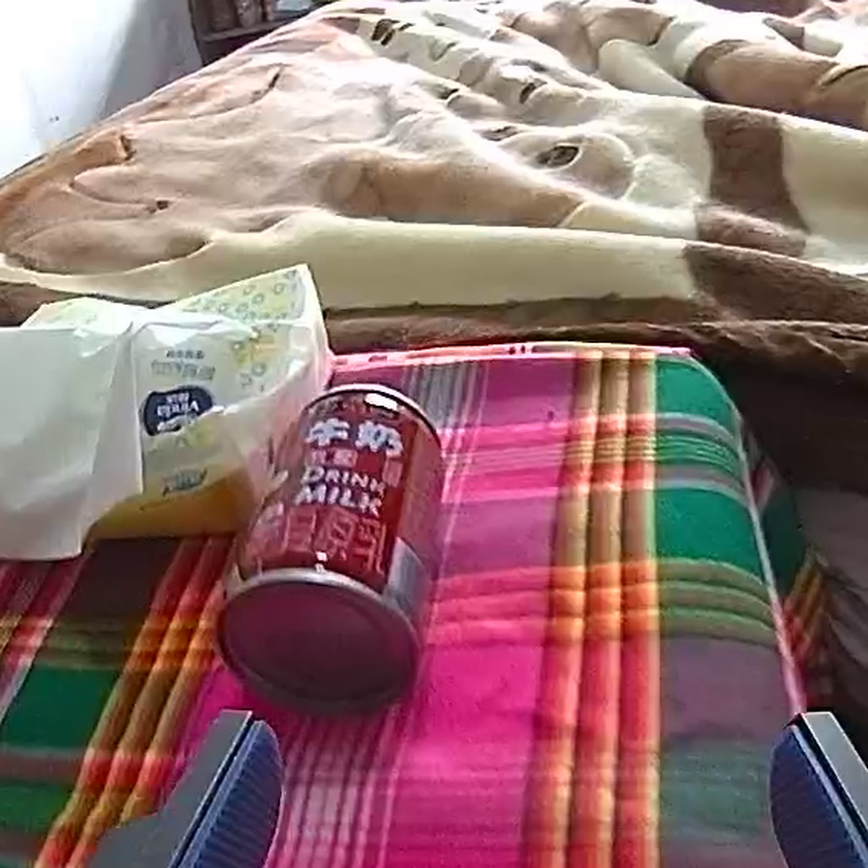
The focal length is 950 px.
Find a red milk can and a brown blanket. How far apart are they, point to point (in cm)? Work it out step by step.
Red milk can: at (336, 545), depth ≈ 22.1 cm
Brown blanket: at (845, 218), depth ≈ 57.1 cm
Offset in the image plane ≈ 32.3 cm
Depth offset = 57.1 - 22.1 = 35.0 cm
Straight-line distance = √(offset in the image plane² + depth offset²) = √(32.3² + 35.0²) = 47.6 cm
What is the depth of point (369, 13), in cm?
137.1
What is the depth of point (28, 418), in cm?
29.1
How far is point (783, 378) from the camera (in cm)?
38.0
